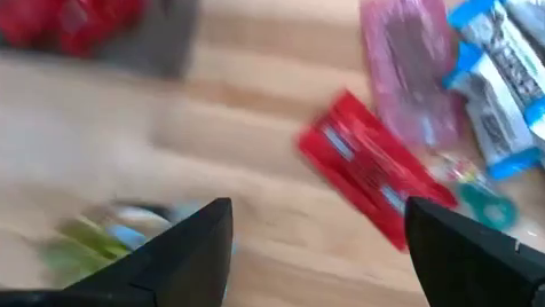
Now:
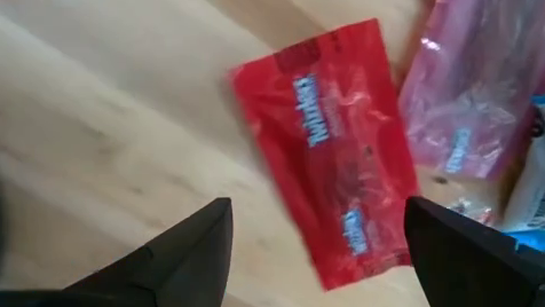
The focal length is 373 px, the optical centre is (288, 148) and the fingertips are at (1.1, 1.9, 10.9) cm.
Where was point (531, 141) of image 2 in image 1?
[465, 108]
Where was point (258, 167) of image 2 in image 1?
[326, 185]
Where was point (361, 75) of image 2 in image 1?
[354, 117]
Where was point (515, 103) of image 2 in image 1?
[442, 93]
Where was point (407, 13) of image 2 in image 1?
[362, 81]
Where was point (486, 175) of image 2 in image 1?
[457, 138]
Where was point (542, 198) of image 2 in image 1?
[488, 132]
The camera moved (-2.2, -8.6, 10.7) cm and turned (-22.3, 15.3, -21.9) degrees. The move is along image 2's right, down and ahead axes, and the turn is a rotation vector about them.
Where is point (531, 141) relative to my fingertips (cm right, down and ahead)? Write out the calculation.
In image 1: (465, 108)
Lens distortion: small
With the camera's turn undone = (465, 108) rotated by (22.3, -15.3, 21.9) degrees = (395, 15)
Disparity in x = 395 - 531 = -136 px
Pixels from centre = 395 - 288 = 107 px
Depth = (focal length * move right - pixels from centre * move ahead) / disparity = (373 * (-2.2) - 107 * 10.7) / (-136) = (-820.6 - 1144.9) / (-136) = -1965.5 / (-136) = 14.5 cm
Right of the camera = (x - centre x) * depth / focal length = (531 - 288) * 14.5 / 373 = 9.4 cm
Down from the camera = (y - centre y) * depth / focal length = (141 - 148) * 14.5 / 373 = -0.3 cm
From the fingertips = (right, down, depth) - fingertips = (9.4, -0.3, 14.5) - (1.1, 1.9, 10.9) = (8.3, -2.2, 3.6) cm
If I closed now, would that point be between the fingertips? no
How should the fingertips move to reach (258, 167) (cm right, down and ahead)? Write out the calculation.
In image 1: (326, 185)
Lens distortion: small
With the camera's turn undone = (326, 185) rotated by (22.3, -15.3, 21.9) degrees = (238, 31)
Disparity in y = 31 - 167 = -136 px
Pixels from centre = 31 - 148 = -117 px
Depth = (focal length * move down - pixels from centre * move ahead) / disparity = (373 * (-8.6) - (-117) * 10.7) / (-136) = (-3207.8 - (-1251.9)) / (-136) = -1955.9 / (-136) = 14.4 cm
Right of the camera = (x - centre x) * depth / focal length = (258 - 288) * 14.4 / 373 = -1.2 cm
Down from the camera = (y - centre y) * depth / focal length = (167 - 148) * 14.4 / 373 = 0.7 cm
From the fingertips = (right, down, depth) - fingertips = (-1.2, 0.7, 14.4) - (1.1, 1.9, 10.9) = (-2.3, -1.2, 3.5) cm
If I closed now, would that point be between the fingertips? no
